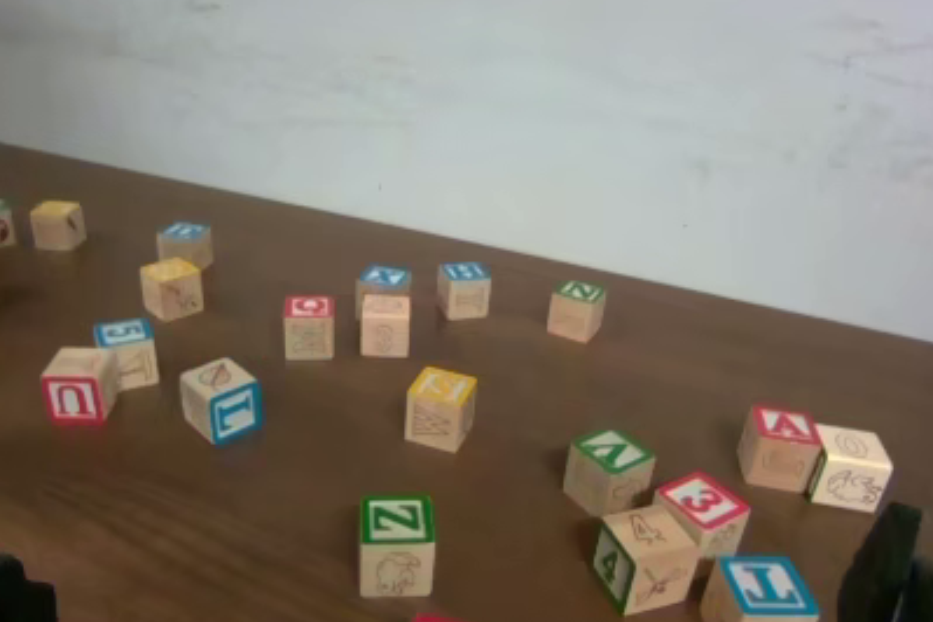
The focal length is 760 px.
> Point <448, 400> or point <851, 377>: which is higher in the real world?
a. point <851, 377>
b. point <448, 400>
b. point <448, 400>
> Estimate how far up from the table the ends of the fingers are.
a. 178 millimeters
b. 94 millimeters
a. 178 millimeters
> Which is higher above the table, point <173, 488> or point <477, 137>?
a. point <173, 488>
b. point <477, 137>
b. point <477, 137>
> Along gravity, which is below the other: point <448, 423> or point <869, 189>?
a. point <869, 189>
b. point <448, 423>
b. point <448, 423>
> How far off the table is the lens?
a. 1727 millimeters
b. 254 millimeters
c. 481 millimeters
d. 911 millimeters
b. 254 millimeters
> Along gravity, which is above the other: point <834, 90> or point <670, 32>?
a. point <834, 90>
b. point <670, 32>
b. point <670, 32>
